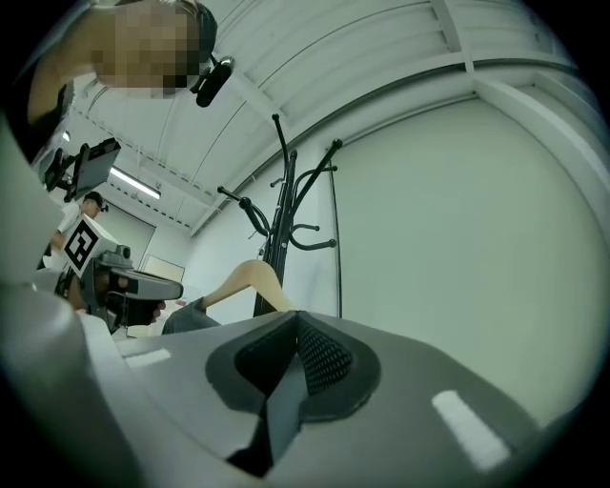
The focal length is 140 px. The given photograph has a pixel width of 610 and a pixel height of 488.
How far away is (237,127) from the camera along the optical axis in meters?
1.291

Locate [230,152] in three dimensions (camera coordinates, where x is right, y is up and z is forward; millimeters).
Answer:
(-970, 1160, 1576)

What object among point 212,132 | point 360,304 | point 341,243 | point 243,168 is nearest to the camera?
point 360,304

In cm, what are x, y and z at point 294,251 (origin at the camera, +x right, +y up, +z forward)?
(-5.3, -5.0, 77.7)

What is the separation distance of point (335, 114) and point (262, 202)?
1.115m

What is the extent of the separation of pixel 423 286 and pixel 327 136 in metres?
1.355

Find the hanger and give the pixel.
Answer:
(251, 278)

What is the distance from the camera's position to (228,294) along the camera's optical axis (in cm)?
22.8

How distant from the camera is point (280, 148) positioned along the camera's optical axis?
1.365 m

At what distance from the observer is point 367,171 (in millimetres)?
878

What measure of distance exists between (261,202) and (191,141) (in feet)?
4.672

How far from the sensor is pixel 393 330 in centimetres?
46.3

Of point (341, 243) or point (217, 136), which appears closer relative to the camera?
point (341, 243)

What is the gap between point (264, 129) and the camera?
4.355 feet

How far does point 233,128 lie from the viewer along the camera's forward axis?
129.5 cm

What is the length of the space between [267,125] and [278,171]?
56.1 cm

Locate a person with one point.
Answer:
(91, 203)

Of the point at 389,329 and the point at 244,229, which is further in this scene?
the point at 244,229

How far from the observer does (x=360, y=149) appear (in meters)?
1.010
